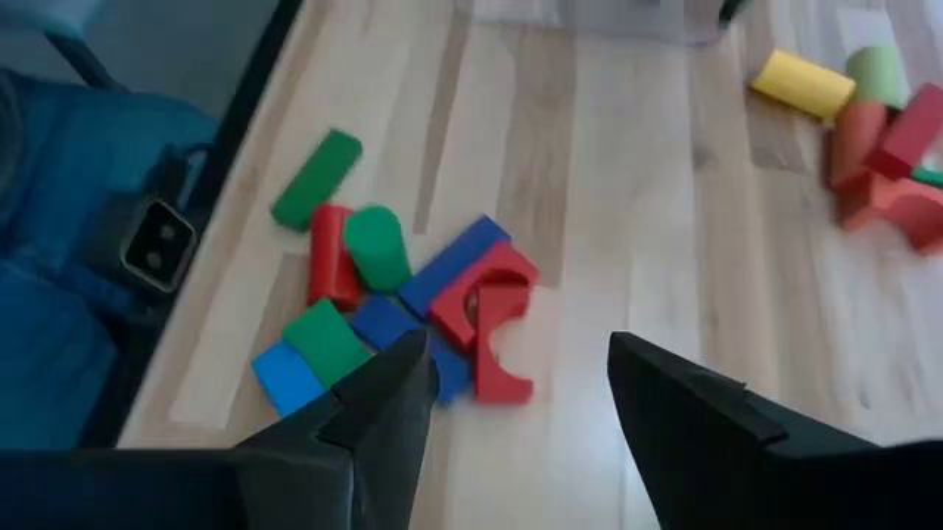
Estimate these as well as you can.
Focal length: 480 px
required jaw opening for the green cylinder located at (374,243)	1.1 in
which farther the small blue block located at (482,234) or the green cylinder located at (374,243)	The small blue block
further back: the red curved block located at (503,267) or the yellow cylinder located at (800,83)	The yellow cylinder
